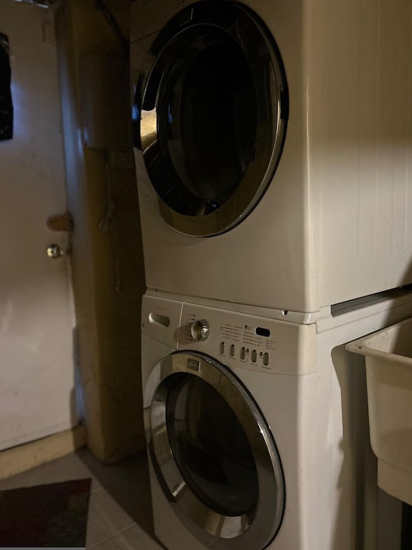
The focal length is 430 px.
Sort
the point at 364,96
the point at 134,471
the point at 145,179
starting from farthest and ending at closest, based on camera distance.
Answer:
1. the point at 134,471
2. the point at 145,179
3. the point at 364,96

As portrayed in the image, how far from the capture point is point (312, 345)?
2.88 ft

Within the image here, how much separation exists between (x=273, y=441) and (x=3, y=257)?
1.32 meters

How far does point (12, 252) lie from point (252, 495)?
4.25ft

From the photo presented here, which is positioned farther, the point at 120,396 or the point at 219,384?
the point at 120,396

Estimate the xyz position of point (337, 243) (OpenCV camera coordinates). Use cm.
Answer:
(28, -7, 91)

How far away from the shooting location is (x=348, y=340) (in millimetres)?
971

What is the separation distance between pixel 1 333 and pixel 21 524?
708 millimetres

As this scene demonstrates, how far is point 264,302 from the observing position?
941mm

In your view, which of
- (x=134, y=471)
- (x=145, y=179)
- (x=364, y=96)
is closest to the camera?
(x=364, y=96)

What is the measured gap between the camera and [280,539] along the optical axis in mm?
952

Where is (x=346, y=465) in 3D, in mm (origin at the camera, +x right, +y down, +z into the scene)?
(331, 450, 1003)

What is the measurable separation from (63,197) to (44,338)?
2.01 ft

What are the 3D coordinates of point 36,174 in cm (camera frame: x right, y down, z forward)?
(-70, -41, 178)

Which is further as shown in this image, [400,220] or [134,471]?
[134,471]

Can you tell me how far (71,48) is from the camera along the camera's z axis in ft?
5.38

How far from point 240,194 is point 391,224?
0.40 m

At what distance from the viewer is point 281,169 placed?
0.87 metres

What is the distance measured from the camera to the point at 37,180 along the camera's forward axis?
1786 millimetres

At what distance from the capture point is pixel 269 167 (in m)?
0.87

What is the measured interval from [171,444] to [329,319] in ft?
2.06

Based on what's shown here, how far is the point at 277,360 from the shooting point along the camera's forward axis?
90 centimetres

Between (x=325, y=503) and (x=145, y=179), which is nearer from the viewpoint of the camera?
(x=325, y=503)
